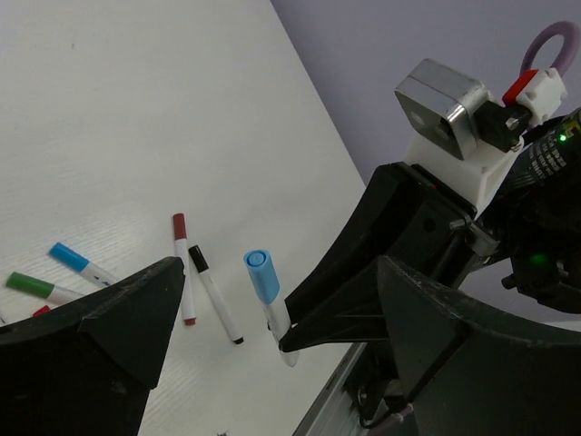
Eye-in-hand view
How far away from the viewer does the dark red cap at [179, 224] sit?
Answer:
Close to 15.5 inches.
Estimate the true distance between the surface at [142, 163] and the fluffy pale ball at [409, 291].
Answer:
This image doesn't seem to have a fluffy pale ball in it.
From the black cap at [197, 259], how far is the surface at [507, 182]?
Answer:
Somewhere around 12.0 inches.
